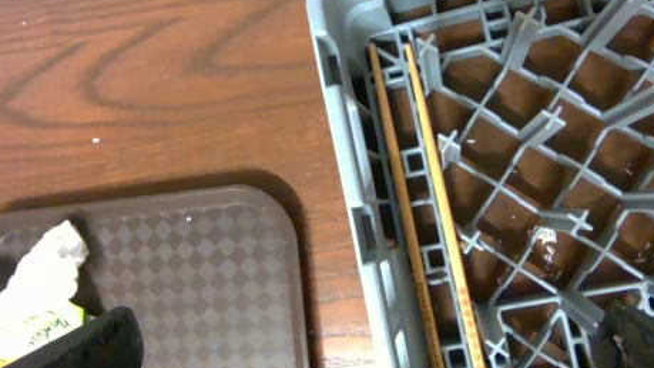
- Please identify which of pixel <368, 361> and pixel <522, 26> is nearest the camera.
- pixel <522, 26>
- Pixel <408, 290>: less than 500 millimeters from camera? (Y/N)
- Y
- Report the point-to-point distance between pixel <408, 290> and pixel <382, 284>.
- approximately 57 millimeters
